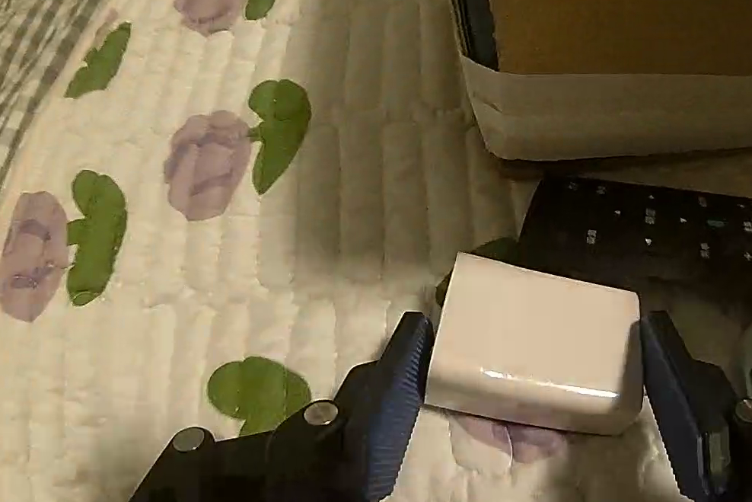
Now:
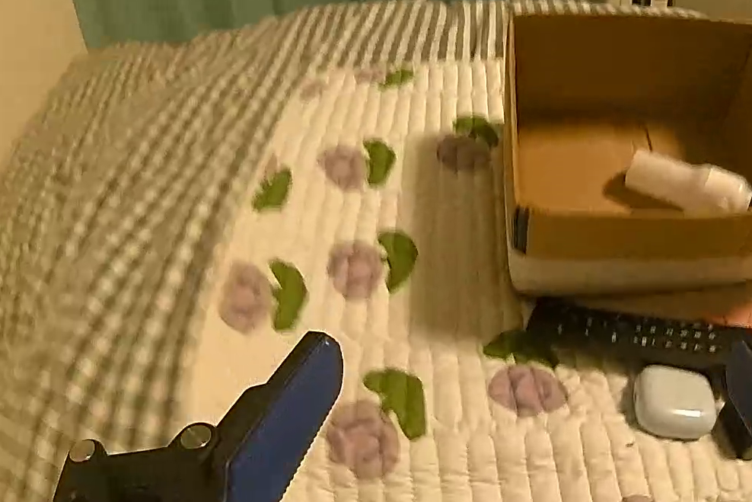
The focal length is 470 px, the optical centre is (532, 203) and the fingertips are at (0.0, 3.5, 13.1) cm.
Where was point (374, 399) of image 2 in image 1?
[225, 428]
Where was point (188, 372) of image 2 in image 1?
out of view
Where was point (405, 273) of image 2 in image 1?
[288, 152]
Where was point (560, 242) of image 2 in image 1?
[563, 29]
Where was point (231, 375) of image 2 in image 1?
[6, 397]
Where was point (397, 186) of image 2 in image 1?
[292, 10]
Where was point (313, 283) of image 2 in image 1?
[138, 201]
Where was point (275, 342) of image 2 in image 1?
[72, 324]
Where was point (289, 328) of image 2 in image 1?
[97, 292]
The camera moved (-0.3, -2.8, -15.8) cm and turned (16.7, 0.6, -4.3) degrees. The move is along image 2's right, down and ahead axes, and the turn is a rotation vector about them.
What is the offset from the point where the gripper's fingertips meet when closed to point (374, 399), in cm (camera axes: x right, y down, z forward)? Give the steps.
Match in image 1: (225, 428)
Lens distortion: too large to triangulate
Depth ≈ 23.6 cm
Right of the camera ≈ -8.8 cm
Down from the camera ≈ 11.0 cm
Offset = (right, down, depth) - fingertips = (-8.8, 11.0, 23.6) - (0.0, 3.5, 13.1) = (-8.8, 7.5, 10.5) cm
Between the fingers? no
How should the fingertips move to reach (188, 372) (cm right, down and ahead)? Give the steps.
Match in image 1: out of view, so can't triangulate
Depth ≈ 18.3 cm
Right of the camera ≈ -17.9 cm
Down from the camera ≈ 8.7 cm
Offset = (right, down, depth) - fingertips = (-17.9, 8.7, 18.3) - (0.0, 3.5, 13.1) = (-17.9, 5.2, 5.2) cm
Between the fingers? no
